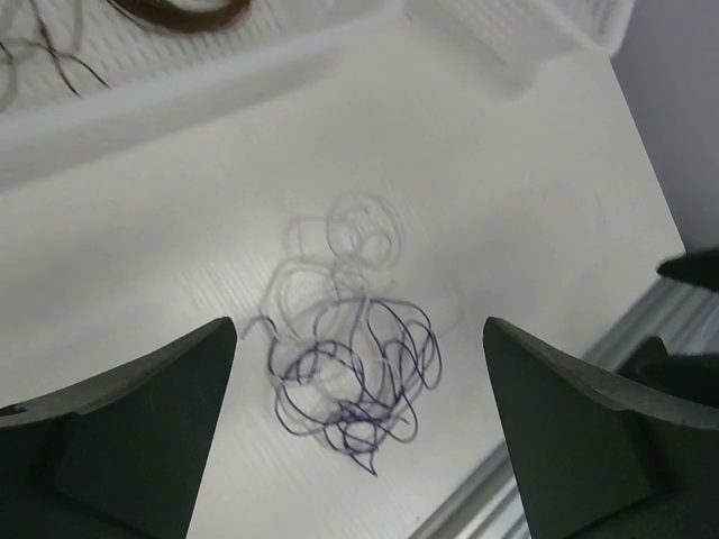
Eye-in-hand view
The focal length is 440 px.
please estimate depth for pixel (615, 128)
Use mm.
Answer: 570 millimeters
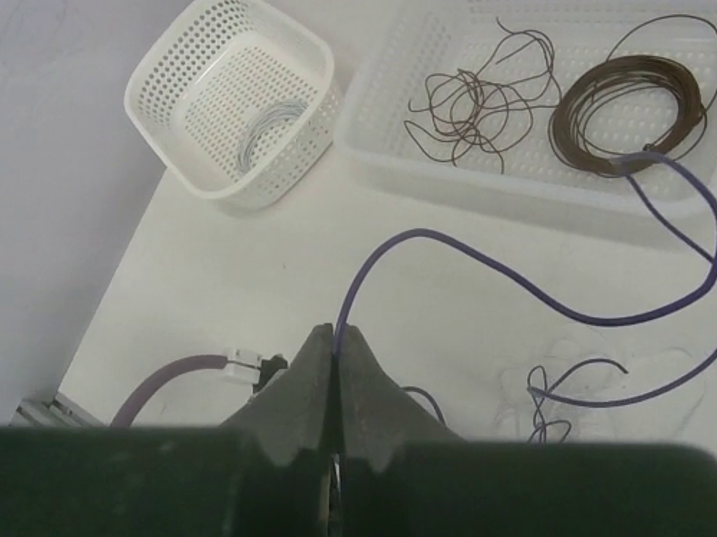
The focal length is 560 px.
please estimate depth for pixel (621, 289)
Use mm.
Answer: 497 millimeters
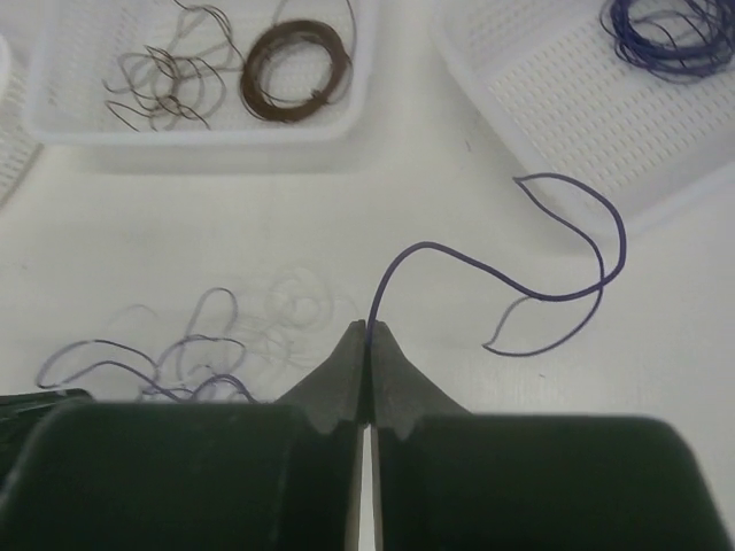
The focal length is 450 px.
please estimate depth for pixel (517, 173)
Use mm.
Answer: 457 millimeters
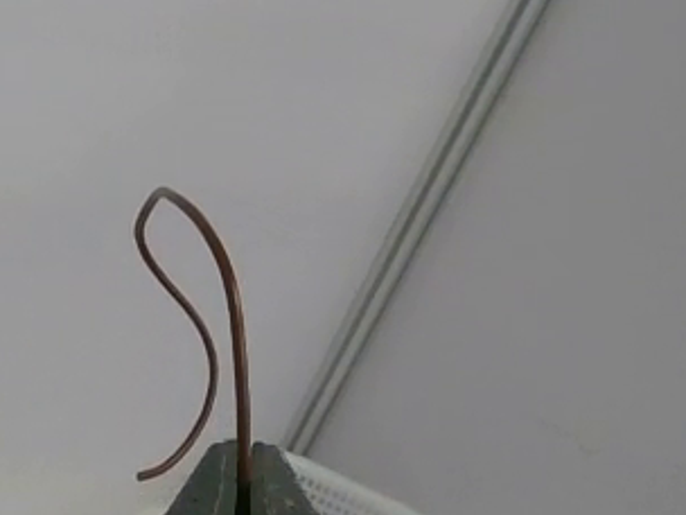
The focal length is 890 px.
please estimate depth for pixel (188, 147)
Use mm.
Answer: 680 millimeters
